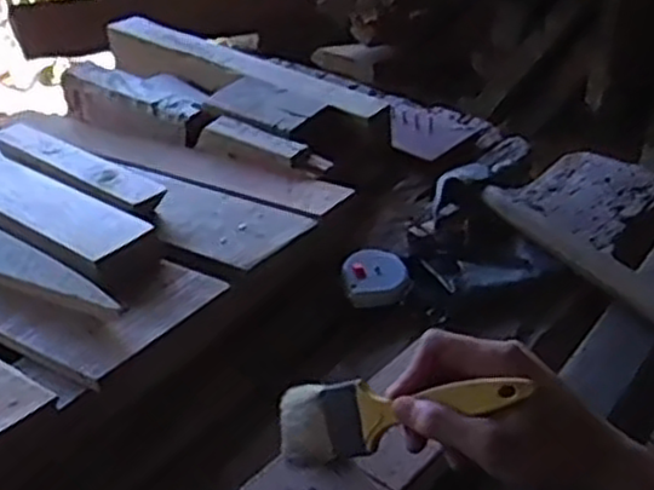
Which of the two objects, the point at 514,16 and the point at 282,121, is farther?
the point at 514,16

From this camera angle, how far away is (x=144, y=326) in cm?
59.2

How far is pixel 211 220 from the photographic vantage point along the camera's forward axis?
70.8 cm

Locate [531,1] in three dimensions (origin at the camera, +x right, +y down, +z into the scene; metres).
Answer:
(0.359, -0.427, 1.467)

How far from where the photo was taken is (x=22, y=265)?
62.5cm

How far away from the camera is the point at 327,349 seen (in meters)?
0.657

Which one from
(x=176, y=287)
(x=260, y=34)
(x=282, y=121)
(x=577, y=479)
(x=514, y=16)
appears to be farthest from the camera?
(x=260, y=34)

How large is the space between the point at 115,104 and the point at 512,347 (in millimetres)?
592

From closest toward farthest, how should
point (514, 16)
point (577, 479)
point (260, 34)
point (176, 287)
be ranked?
point (577, 479), point (176, 287), point (514, 16), point (260, 34)

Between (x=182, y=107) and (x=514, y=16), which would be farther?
(x=514, y=16)

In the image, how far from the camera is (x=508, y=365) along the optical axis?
17.96 inches

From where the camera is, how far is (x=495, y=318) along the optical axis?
66.8cm

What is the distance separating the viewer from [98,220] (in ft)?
2.186

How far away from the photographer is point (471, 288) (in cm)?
69.2

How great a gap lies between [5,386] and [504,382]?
31.8 cm

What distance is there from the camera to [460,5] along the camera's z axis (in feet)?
5.356

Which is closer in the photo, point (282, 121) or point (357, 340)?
point (357, 340)

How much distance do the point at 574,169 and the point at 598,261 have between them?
194 millimetres

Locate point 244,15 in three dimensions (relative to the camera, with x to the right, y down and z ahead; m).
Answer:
(-0.196, -0.549, 2.039)

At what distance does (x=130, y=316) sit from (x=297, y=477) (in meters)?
0.177

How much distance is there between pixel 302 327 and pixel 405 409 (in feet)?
0.617

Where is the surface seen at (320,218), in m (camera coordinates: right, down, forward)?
(-0.005, -0.022, 0.714)

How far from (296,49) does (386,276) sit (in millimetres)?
1526
